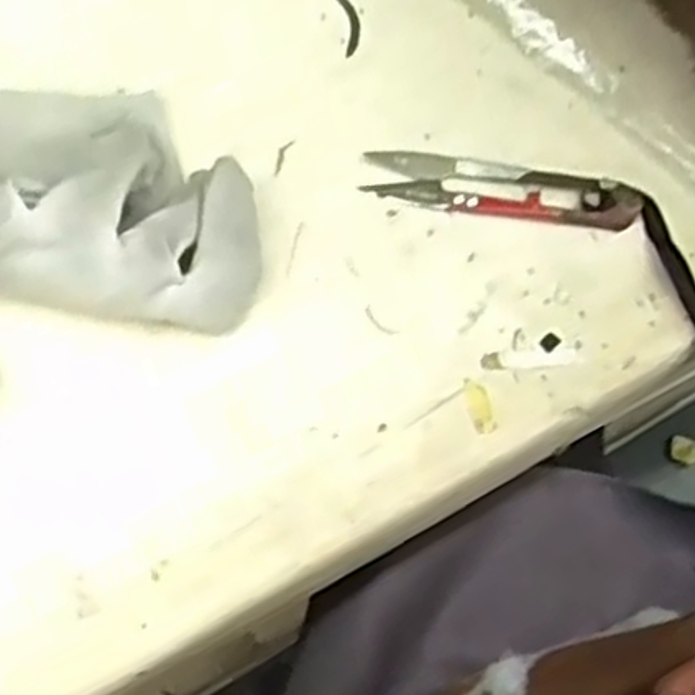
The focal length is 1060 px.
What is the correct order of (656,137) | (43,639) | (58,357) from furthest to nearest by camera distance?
(656,137)
(58,357)
(43,639)

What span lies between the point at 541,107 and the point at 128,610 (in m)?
0.25

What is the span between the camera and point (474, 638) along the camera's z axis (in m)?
0.43

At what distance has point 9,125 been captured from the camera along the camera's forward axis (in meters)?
0.39

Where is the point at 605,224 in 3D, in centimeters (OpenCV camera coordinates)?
(9.5, -4.5, 39.9)

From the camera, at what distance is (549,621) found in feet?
1.46

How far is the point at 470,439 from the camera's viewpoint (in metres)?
0.36

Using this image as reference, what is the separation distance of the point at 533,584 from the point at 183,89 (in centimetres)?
24.6

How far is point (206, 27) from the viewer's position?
1.396ft

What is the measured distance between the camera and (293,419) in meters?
0.36

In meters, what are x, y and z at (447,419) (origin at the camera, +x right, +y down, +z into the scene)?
(0.035, 0.025, 0.368)

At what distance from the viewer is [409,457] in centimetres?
36.2

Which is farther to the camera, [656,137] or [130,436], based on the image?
[656,137]

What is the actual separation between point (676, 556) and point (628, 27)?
26.2 centimetres

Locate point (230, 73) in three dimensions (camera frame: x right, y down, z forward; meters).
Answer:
(-0.046, -0.107, 0.419)

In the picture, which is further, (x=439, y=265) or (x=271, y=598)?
(x=439, y=265)

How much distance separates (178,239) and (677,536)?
318 mm

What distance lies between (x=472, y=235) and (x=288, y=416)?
3.83 inches

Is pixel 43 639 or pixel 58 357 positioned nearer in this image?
pixel 43 639

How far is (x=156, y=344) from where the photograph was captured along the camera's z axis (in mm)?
368

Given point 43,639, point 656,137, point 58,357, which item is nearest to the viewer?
point 43,639

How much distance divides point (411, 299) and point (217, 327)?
7.0 centimetres

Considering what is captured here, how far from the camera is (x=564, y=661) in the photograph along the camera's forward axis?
17.30 inches
